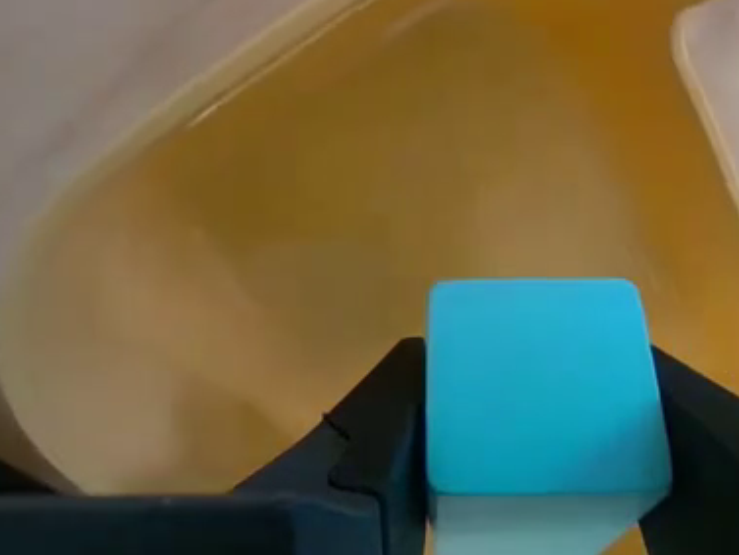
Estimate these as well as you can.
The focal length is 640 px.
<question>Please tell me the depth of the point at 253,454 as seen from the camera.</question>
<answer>around 15.4 centimetres</answer>
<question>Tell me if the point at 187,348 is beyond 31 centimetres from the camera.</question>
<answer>no</answer>
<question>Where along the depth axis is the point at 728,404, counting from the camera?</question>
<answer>around 7.3 centimetres</answer>
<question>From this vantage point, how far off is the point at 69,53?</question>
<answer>around 11.5 centimetres</answer>
